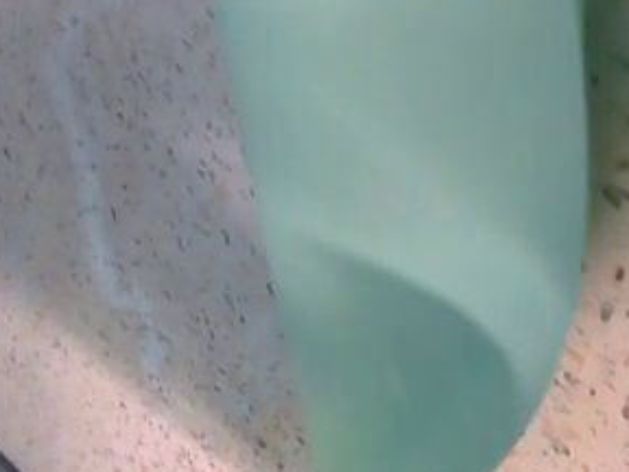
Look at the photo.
How far does the camera sit from pixel (5, 51)?
27.4cm.
How far does the camera sit from pixel (501, 110)?
12.5cm.
How far does the camera sit from pixel (435, 446)?
16.7cm.
How far does the camera sit from pixel (84, 311)?
30.1cm.
How far does the camera sit from pixel (260, 86)?
17.3cm.
